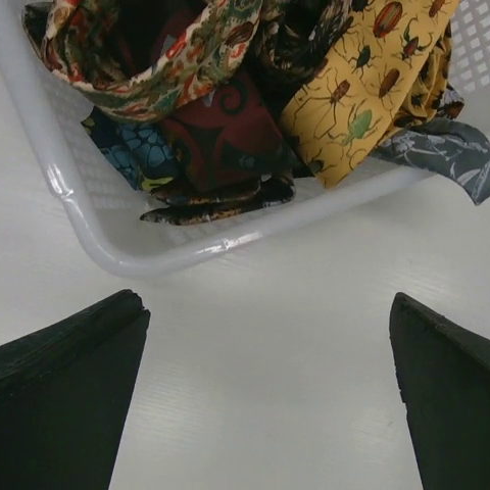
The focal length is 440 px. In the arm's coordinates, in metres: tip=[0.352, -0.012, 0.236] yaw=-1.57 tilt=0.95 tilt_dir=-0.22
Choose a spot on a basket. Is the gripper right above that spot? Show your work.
Basket: at (139, 249)
Going straight down, the gripper lands at: (198, 278)
Error right in the picture ≈ -0.045 m
Error up in the picture ≈ 0.021 m
Picture right, in the arm's axes = (cos(yaw), sin(yaw)) = (cos(-1.57), sin(-1.57)) = (0.001, -1.000)
Picture up, in the arm's axes = (-sin(yaw), cos(yaw)) = (1.000, 0.001)
Move = error right × picture right + error up × picture up = -0.045 × (0.001, -1.000) + 0.021 × (1.000, 0.001) = (0.021, 0.045) m
Target = tip + move = (0.352, -0.012) + (0.021, 0.045) = (0.373, 0.033) m
Distance to move = √(0.021² + 0.045²) = 0.050 m
Lined up (within 0.02 m)? 0.050 ≥ 0.02, so no
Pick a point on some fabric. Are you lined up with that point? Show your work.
Fabric: at (341, 112)
Going straight down, the gripper lands at: (198, 278)
Error right in the picture ≈ 0.067 m
Error up in the picture ≈ 0.100 m
Picture right, in the arm's axes = (cos(yaw), sin(yaw)) = (cos(-1.57), sin(-1.57)) = (0.001, -1.000)
Picture up, in the arm's axes = (-sin(yaw), cos(yaw)) = (1.000, 0.001)
Move = error right × picture right + error up × picture up = 0.067 × (0.001, -1.000) + 0.100 × (1.000, 0.001) = (0.100, -0.067) m
Target = tip + move = (0.352, -0.012) + (0.100, -0.067) = (0.452, -0.079) m
Distance to move = √(0.100² + (-0.067)²) = 0.120 m
Lined up (within 0.02 m)? 0.120 ≥ 0.02, so no
